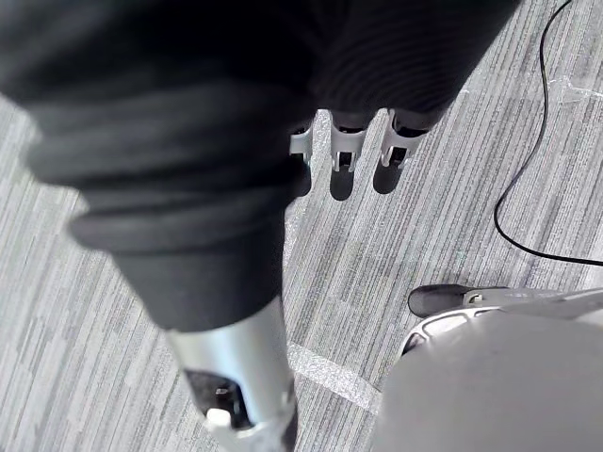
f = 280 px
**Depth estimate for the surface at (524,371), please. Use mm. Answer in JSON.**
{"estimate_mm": 157}

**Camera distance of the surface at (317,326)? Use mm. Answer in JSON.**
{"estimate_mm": 610}

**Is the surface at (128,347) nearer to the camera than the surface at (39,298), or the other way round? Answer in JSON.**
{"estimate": "surface at (128,347)"}

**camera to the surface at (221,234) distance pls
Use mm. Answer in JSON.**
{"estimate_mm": 62}

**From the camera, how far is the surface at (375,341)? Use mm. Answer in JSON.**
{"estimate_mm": 568}

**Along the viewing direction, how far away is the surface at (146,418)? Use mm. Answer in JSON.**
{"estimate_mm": 692}

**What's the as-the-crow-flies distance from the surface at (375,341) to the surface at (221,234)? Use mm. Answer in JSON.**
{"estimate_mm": 575}

